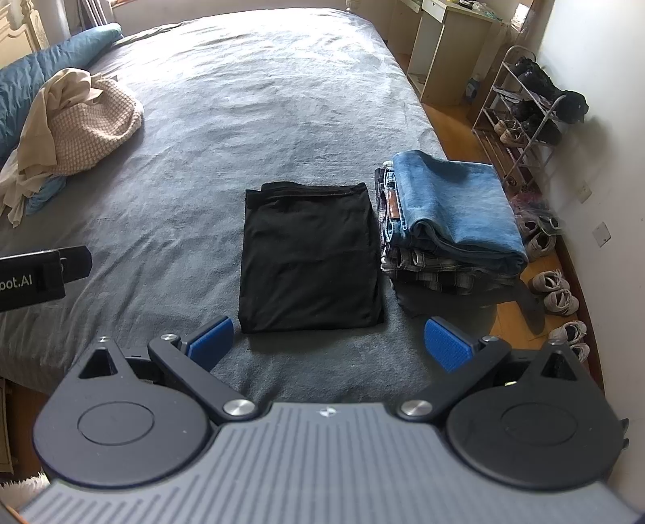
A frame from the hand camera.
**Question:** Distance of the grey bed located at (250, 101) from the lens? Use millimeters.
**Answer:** Roughly 723 mm.

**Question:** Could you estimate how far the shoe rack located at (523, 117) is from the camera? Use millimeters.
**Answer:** Roughly 999 mm from the viewpoint.

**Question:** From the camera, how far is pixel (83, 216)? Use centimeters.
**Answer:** The depth is 53.2 cm.

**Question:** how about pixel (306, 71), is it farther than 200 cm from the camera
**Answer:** no

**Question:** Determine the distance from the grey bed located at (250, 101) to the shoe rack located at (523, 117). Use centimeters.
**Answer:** Around 110.9 cm, point to point.

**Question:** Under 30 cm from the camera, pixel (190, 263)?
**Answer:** no

